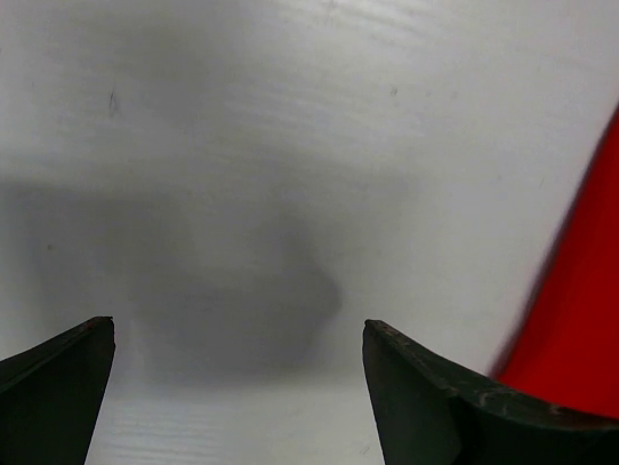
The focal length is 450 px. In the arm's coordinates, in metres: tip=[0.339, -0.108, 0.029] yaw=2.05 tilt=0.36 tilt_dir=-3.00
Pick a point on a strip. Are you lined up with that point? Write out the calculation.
Strip: at (586, 297)
Where the gripper would land: (231, 295)
Error right in the picture ~ 0.139 m
Error up in the picture ~ -0.006 m
Picture right, in the arm's axes = (cos(yaw), sin(yaw)) = (cos(2.05), sin(2.05)) = (-0.461, 0.887)
Picture up, in the arm's axes = (-sin(yaw), cos(yaw)) = (-0.887, -0.461)
Move = error right * picture right + error up * picture up = 0.139 * (-0.461, 0.887) + (-0.006) * (-0.887, -0.461) = (-0.059, 0.126) m
New position = tip + move = (0.339, -0.108) + (-0.059, 0.126) = (0.280, 0.018) m
Distance to move = sqrt((-0.059)**2 + 0.126**2) = 0.139 m
Lined up (within 0.02 m)? 0.139 >= 0.02, so no
